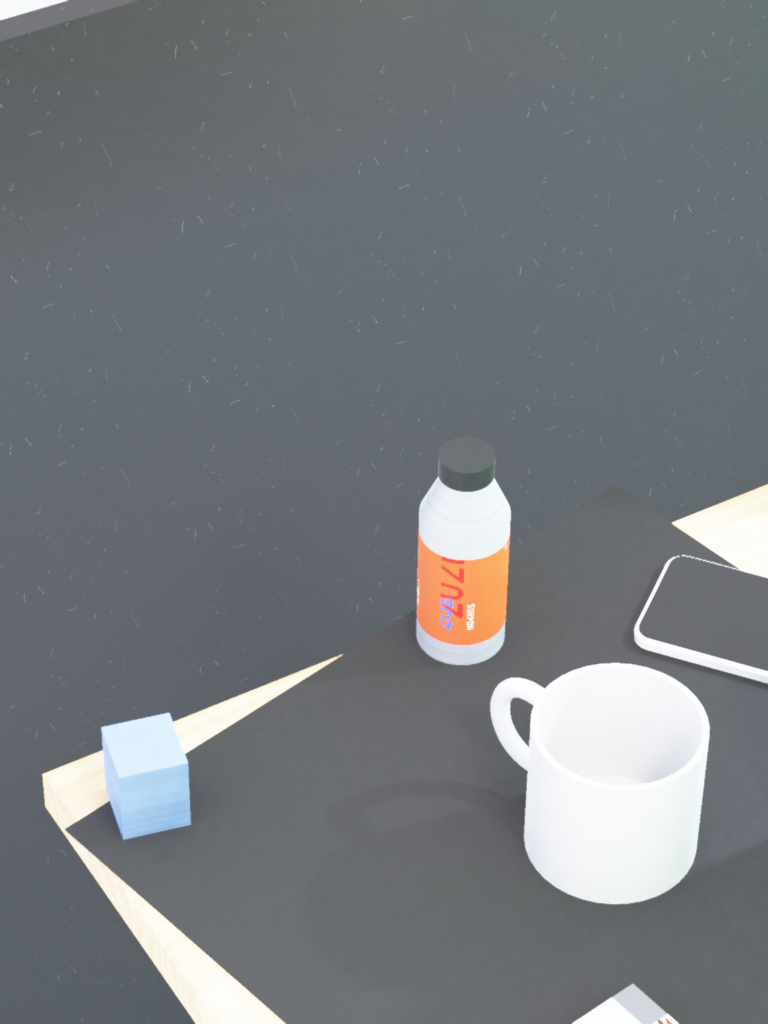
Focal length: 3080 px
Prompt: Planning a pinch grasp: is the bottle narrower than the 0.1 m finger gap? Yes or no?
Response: Yes.

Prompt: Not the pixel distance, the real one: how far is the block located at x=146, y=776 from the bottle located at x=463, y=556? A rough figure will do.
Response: 0.2 m.

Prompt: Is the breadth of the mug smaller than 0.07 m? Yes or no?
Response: No.

